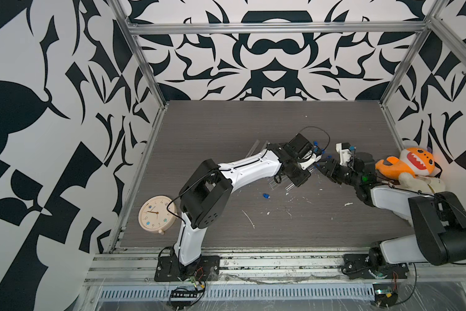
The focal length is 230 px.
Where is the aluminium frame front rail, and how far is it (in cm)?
(329, 267), 76.3 cm
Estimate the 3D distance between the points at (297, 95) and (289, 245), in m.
0.742
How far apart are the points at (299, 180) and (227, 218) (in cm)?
30.2
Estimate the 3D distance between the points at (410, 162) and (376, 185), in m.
0.329
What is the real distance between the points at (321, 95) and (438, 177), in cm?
63.4
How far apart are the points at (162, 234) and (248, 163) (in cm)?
49.1
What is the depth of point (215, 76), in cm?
116.6
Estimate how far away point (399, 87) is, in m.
1.184
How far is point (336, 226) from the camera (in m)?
0.847
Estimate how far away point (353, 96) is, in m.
1.288
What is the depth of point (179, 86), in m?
1.217
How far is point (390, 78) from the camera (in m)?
1.179
